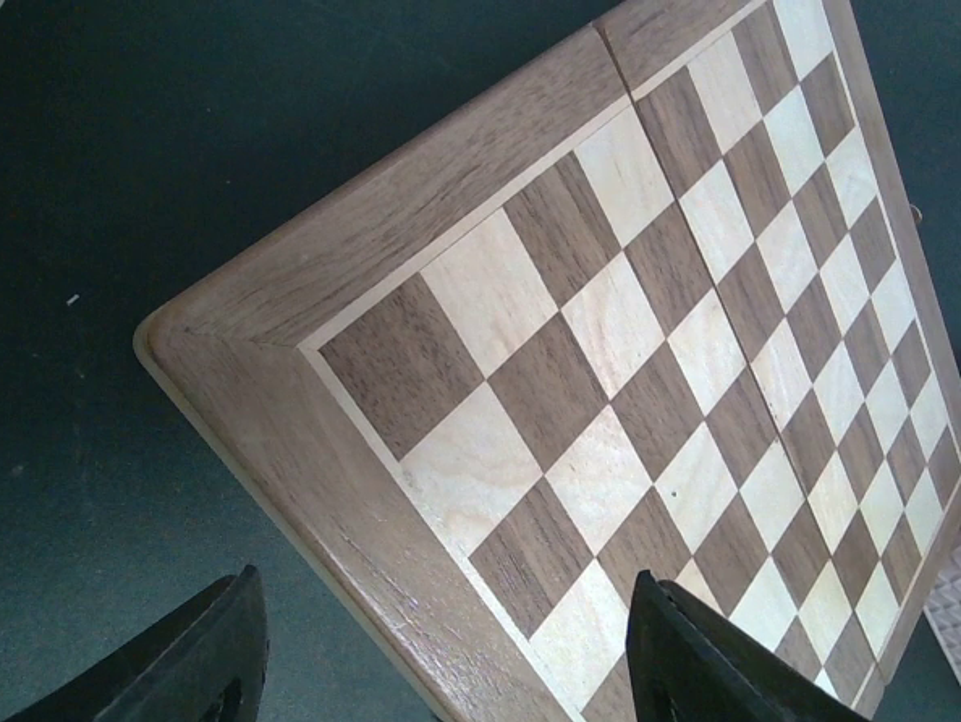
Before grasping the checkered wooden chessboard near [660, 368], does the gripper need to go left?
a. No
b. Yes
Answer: a
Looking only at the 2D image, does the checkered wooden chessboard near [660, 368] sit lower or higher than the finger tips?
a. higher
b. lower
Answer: a
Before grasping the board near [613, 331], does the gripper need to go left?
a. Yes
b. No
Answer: b
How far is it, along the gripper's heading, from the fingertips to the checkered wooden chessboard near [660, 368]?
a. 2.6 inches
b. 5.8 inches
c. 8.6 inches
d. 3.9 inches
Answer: d
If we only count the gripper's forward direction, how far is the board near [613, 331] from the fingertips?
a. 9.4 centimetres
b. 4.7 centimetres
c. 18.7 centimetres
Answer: a
